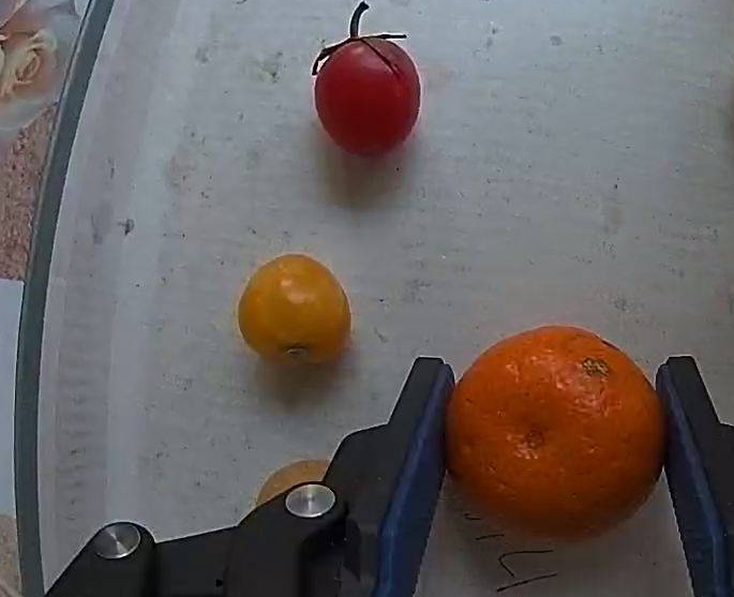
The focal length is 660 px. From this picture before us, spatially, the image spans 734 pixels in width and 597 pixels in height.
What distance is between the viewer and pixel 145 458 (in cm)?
14.7

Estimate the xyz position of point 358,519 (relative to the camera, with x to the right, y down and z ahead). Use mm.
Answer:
(-2, 28, 82)

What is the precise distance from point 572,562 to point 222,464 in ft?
0.26

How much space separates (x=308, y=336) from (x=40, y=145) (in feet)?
0.32

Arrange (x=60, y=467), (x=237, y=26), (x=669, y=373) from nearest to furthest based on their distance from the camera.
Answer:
(x=669, y=373)
(x=60, y=467)
(x=237, y=26)

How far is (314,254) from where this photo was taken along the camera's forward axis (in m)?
0.14

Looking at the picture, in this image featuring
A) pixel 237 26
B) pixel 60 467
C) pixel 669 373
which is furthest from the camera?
pixel 237 26

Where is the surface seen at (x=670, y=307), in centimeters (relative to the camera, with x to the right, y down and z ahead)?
(6.3, 0.3, 12.8)

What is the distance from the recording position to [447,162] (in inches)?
5.43

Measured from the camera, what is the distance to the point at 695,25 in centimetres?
13.1

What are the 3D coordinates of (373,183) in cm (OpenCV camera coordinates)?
(0.1, -2.4, 14.0)

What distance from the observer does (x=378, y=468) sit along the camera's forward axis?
0.299ft

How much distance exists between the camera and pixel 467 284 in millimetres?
135

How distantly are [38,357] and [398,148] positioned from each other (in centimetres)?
8.8

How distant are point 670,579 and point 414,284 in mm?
85

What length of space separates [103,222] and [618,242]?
0.373 feet

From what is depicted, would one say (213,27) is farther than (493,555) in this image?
Yes

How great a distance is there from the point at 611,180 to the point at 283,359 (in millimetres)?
77

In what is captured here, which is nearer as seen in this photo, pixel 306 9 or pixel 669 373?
pixel 669 373

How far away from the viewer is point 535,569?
129mm

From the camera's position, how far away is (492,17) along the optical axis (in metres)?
0.14

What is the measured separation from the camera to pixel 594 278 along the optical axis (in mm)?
131
